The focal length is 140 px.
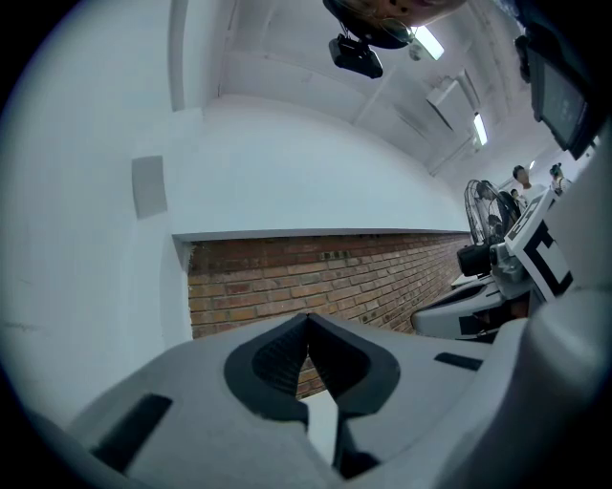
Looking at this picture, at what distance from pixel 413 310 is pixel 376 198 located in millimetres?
950

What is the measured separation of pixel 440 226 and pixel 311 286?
6.167 ft

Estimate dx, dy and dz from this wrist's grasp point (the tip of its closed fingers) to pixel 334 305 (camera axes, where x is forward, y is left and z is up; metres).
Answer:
(0.638, -0.144, -0.279)

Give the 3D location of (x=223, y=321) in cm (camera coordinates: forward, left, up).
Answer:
(53.9, 36.5, -33.8)

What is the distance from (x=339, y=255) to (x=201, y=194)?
823mm

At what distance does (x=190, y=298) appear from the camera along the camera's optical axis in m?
0.523

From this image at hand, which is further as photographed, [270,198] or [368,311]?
[368,311]

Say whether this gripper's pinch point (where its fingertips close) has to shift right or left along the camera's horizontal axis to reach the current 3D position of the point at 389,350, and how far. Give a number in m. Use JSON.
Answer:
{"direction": "right", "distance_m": 0.032}

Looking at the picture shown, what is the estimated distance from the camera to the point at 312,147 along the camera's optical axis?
0.991 metres

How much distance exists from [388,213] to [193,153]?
4.491 feet

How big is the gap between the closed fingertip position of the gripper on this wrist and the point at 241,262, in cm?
64.9

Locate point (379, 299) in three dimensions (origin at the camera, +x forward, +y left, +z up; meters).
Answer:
(0.865, -0.482, -0.364)

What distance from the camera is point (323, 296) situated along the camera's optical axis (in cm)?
74.8

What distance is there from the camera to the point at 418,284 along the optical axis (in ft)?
3.506

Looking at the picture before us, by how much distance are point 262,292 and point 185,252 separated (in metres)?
0.420

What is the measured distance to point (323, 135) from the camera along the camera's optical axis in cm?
115.9

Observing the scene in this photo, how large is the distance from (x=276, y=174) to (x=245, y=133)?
1.503ft

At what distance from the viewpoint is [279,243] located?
2.554 feet

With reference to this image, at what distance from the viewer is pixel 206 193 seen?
0.566 metres

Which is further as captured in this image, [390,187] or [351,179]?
[390,187]

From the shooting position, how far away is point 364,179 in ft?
3.541

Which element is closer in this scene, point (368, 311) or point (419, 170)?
point (368, 311)

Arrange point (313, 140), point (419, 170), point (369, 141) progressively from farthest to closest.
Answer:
point (419, 170) → point (369, 141) → point (313, 140)

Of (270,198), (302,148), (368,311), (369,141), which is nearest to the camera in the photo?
(270,198)

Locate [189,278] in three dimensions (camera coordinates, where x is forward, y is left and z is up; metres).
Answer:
(0.552, 0.539, -0.156)

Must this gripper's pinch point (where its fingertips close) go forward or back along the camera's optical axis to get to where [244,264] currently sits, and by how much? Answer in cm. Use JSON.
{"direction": "forward", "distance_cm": 56.1}

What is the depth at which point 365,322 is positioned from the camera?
76.8cm
